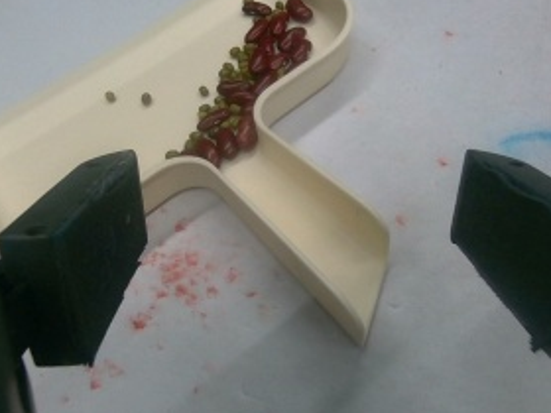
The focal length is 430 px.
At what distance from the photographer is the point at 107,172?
3.54 inches

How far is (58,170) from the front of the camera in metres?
0.182

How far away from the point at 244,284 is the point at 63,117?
125 mm

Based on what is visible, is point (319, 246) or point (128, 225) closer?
point (128, 225)

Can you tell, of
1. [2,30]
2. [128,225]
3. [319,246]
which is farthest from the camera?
[2,30]

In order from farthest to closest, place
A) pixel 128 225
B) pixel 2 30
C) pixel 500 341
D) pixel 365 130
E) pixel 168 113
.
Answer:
pixel 2 30 → pixel 168 113 → pixel 365 130 → pixel 500 341 → pixel 128 225

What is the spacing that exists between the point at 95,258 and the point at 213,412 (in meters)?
0.068

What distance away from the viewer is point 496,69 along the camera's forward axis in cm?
17.6

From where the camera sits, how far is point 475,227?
95mm

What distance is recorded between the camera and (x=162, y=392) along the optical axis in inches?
5.07

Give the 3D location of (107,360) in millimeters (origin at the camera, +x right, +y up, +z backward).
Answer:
(-54, -49, -136)

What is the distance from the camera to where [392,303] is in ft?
0.434

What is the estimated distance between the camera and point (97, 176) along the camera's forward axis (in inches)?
3.50

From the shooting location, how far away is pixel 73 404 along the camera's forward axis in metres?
0.130

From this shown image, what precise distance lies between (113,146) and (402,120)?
0.400 feet

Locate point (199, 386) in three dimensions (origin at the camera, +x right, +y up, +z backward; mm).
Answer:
(-23, -54, -128)

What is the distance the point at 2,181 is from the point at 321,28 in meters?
0.158

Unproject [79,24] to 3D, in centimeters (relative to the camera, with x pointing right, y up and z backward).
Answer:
(-10.9, 10.1, -23.6)

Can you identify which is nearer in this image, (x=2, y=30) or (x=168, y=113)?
(x=168, y=113)

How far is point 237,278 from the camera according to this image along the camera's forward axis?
145 millimetres

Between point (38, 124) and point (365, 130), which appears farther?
point (38, 124)

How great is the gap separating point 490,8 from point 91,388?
0.738ft
